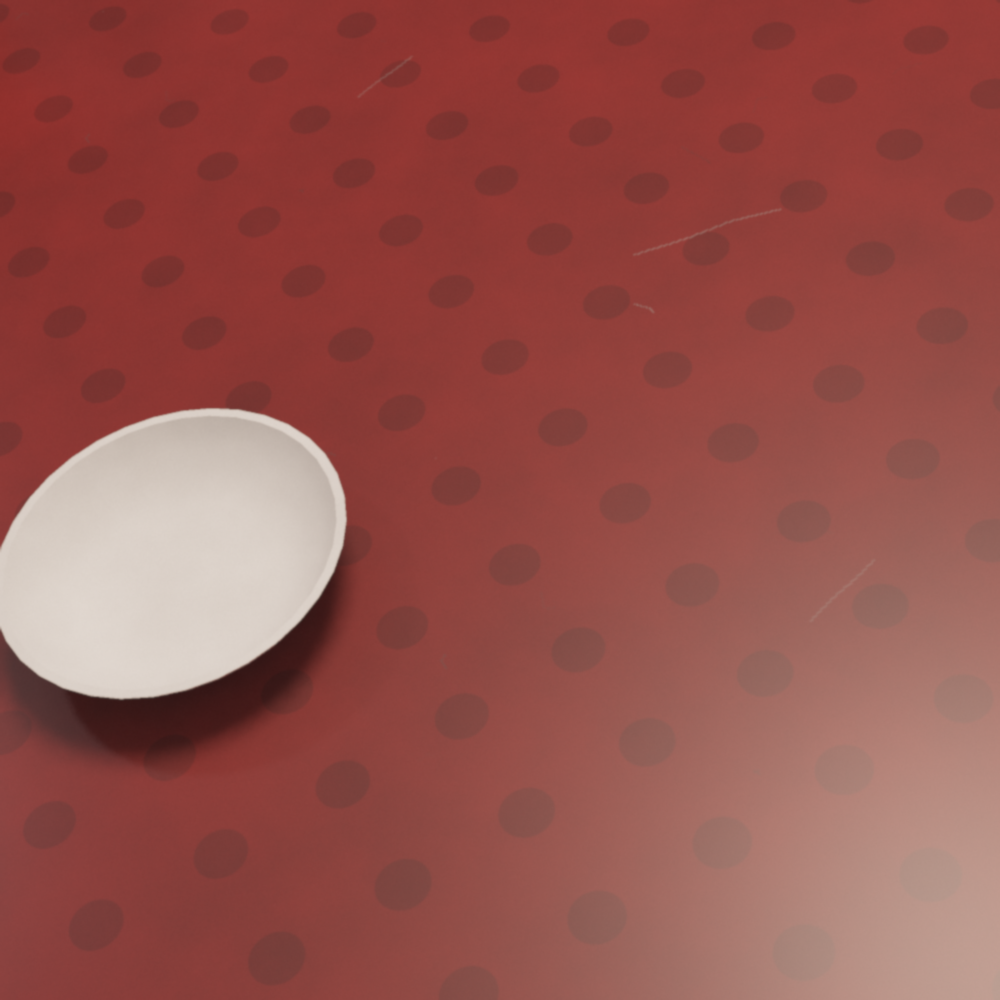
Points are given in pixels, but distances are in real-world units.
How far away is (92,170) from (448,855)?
1.161 feet

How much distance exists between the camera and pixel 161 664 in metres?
0.65

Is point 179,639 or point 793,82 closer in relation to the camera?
point 179,639

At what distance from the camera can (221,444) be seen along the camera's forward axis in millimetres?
697

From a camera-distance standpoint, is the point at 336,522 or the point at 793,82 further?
the point at 793,82

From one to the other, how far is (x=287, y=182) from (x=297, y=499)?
0.550ft

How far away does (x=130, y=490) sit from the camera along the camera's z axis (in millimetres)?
699

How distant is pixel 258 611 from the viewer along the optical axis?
2.169ft

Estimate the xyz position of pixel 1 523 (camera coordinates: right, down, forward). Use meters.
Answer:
(-0.168, 0.008, 0.713)

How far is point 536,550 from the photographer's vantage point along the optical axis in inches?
25.97

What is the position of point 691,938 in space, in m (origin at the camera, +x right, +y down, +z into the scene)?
(0.051, 0.117, 0.565)

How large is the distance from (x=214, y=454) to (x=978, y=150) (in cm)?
28.3

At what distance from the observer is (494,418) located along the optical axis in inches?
27.52

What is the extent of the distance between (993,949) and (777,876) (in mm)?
60

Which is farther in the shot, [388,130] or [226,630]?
[388,130]

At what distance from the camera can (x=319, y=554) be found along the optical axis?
65.9 centimetres

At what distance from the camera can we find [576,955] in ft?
1.86

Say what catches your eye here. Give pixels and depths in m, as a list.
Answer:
- bowl (170, 553): 0.684 m
